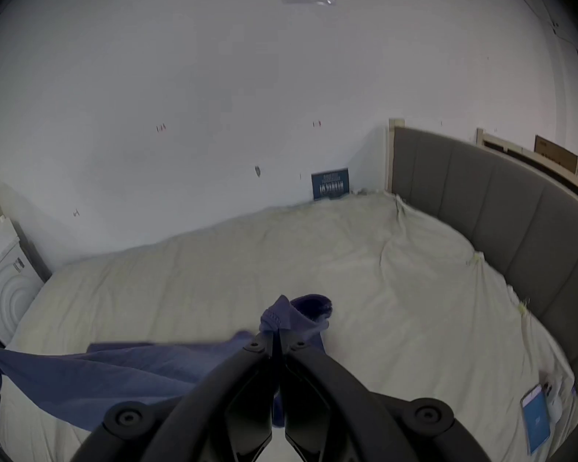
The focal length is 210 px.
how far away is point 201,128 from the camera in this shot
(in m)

0.702

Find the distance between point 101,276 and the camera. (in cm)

63.9

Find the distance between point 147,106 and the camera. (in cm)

59.8

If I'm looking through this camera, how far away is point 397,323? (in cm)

35.6

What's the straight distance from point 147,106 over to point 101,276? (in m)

0.733

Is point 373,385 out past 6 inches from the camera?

yes

